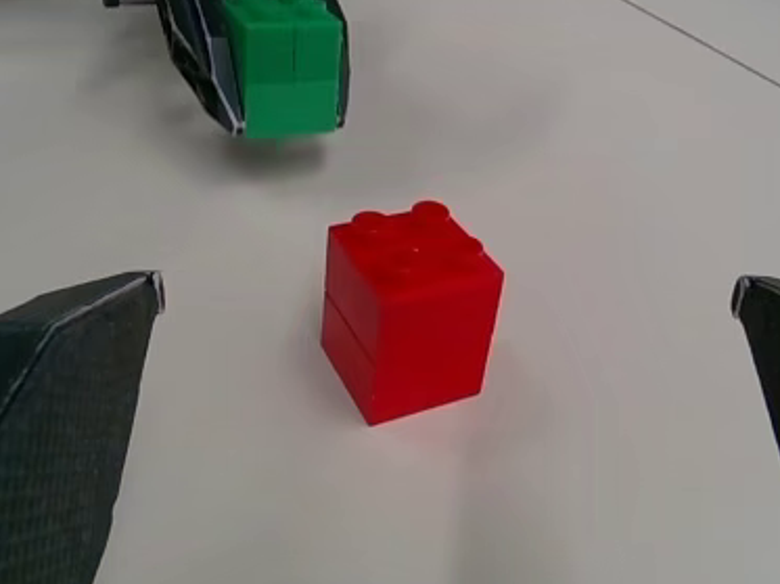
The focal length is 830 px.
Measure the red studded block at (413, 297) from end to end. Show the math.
Actual size ≈ 4.8 cm
Edge pixels: (413, 210), (413, 413)
Size in pixels = 413 - 210 = 203 px
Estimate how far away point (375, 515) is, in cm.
17.0
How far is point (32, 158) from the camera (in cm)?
27.7
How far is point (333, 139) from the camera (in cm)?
30.6
